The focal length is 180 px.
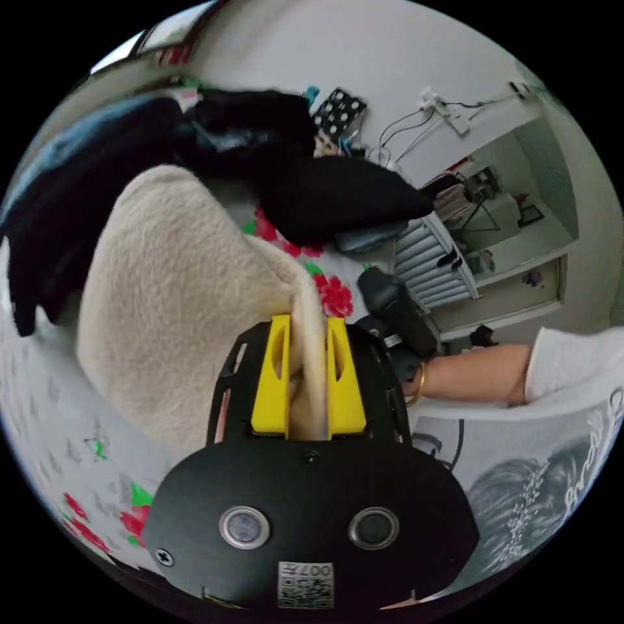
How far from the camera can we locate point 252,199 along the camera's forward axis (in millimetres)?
281

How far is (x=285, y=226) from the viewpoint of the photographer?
28.9cm

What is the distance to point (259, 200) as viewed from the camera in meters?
0.285

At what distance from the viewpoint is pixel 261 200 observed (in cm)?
28.2

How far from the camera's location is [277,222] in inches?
11.34

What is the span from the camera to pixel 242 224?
262 mm

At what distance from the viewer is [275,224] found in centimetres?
29.0
